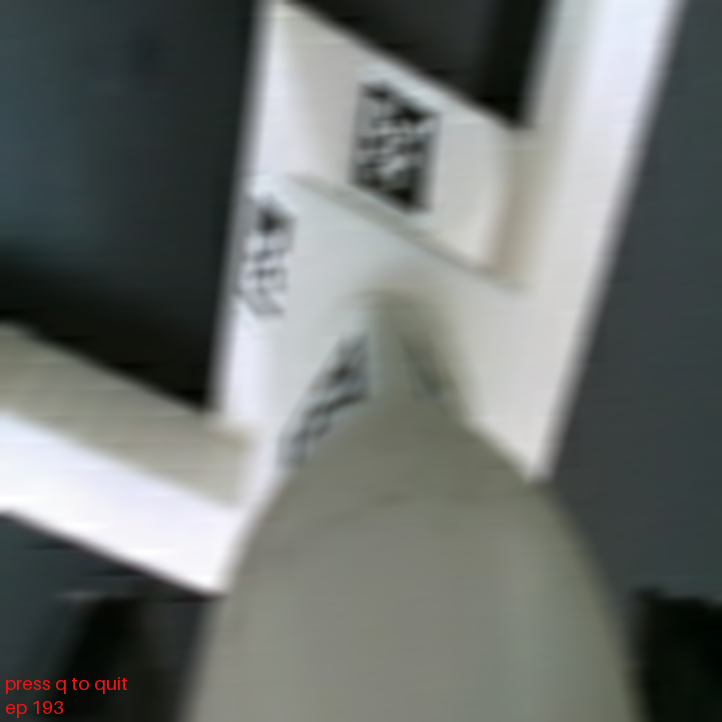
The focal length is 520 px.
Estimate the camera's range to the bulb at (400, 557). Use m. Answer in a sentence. The distance between the lens and the bulb at (400, 557) is 0.055 m.
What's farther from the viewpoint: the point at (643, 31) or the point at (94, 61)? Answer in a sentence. Between the point at (643, 31) and the point at (94, 61), the greater distance from the camera belongs to the point at (94, 61).
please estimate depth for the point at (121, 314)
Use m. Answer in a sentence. Looking through the camera, the point at (121, 314) is about 0.185 m away.
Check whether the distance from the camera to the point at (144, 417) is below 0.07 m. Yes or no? No.
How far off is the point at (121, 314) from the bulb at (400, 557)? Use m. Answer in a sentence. In the real scene, the bulb at (400, 557) and the point at (121, 314) are separated by 0.158 m, point to point.
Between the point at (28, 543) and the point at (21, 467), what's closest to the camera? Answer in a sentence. The point at (28, 543) and the point at (21, 467) differ in depth, and the closer of them is the point at (21, 467).
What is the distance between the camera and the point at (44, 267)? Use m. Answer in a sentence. The point at (44, 267) lies at roughly 0.180 m from the camera.
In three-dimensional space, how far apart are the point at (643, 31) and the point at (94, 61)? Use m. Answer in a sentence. A straight line from the point at (643, 31) to the point at (94, 61) would be 0.162 m long.
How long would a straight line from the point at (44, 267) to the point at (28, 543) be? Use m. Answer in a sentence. The real-world distance between the point at (44, 267) and the point at (28, 543) is approximately 0.066 m.
